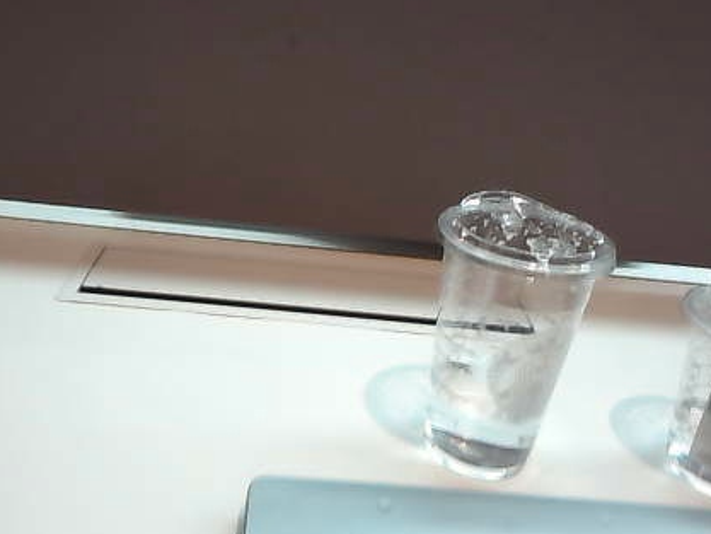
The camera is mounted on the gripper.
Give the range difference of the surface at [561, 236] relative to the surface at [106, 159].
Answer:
-269mm
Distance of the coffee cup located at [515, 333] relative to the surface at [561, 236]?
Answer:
61mm
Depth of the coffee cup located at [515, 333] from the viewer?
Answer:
419mm
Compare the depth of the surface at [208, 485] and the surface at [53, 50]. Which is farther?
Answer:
the surface at [53, 50]
